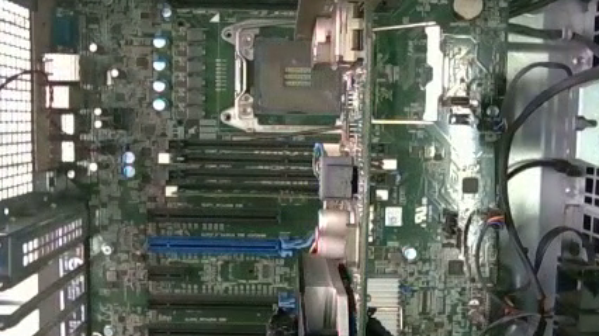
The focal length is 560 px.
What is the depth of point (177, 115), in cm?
37.6
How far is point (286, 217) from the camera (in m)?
0.380
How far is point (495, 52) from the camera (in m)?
0.374
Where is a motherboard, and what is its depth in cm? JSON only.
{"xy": [211, 121], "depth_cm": 37.6}
